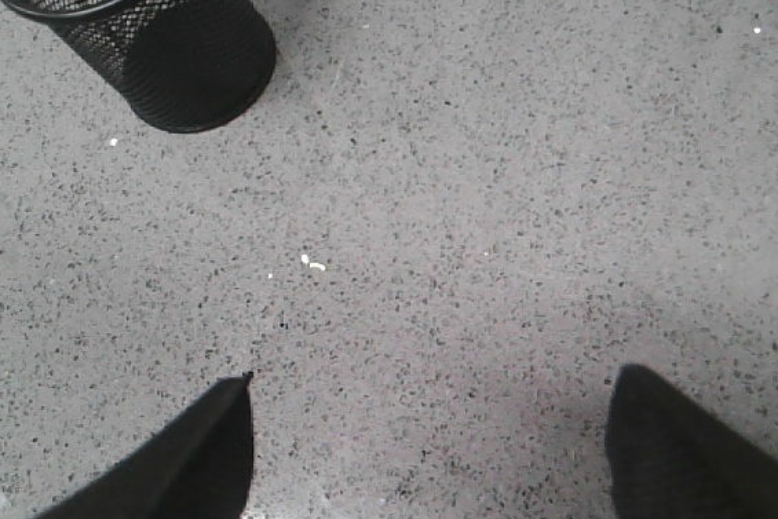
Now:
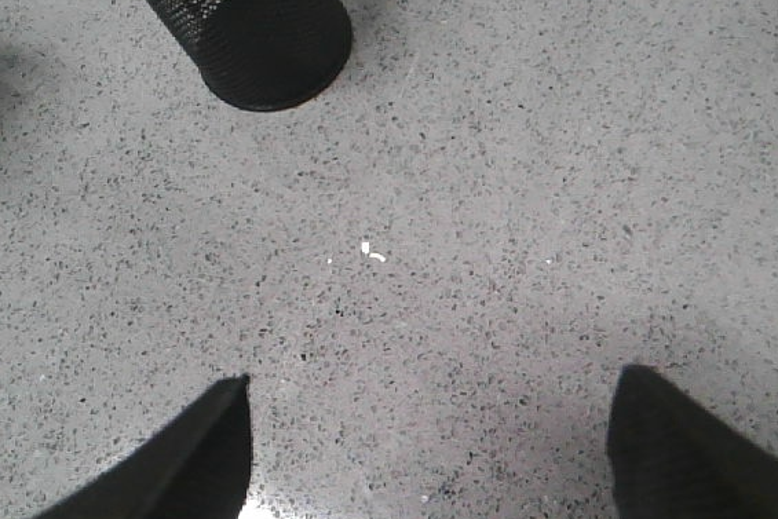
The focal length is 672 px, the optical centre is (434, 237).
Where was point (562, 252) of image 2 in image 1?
[498, 243]
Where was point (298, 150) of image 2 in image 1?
[230, 168]
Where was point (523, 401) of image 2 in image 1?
[472, 394]
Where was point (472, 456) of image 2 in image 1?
[426, 454]
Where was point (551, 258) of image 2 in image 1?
[488, 249]
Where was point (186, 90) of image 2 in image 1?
[114, 118]
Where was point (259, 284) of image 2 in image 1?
[201, 305]
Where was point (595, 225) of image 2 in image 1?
[528, 212]
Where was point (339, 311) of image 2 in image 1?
[283, 324]
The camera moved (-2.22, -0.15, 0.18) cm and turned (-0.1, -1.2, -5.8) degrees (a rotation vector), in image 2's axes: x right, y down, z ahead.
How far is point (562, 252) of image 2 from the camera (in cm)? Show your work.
Match in image 1: (498, 243)
Lens distortion: small
Without the rotation = (498, 243) rotated by (0.1, 1.2, 5.8) degrees = (511, 249)
Shift in x = 511 - 562 = -51 px
Pixels from centre = 511 - 434 = 77 px
Depth = (focal length * move right - pixels from centre * move ahead) / shift = (672 * (-2.22) - 77 * 0.18) / (-51) = (-1491.84 - 13.86) / (-51) = -1505.7 / (-51) = 29.5 cm
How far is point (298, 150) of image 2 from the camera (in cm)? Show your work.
Match in image 1: (230, 168)
Lens distortion: small
Without the rotation = (230, 168) rotated by (0.1, 1.2, 5.8) degrees = (253, 148)
Shift in x = 253 - 298 = -45 px
Pixels from centre = 253 - 434 = -181 px
Depth = (focal length * move right - pixels from centre * move ahead) / shift = (672 * (-2.22) - (-181) * 0.18) / (-45) = (-1491.84 - (-32.58)) / (-45) = -1459.26 / (-45) = 32.4 cm
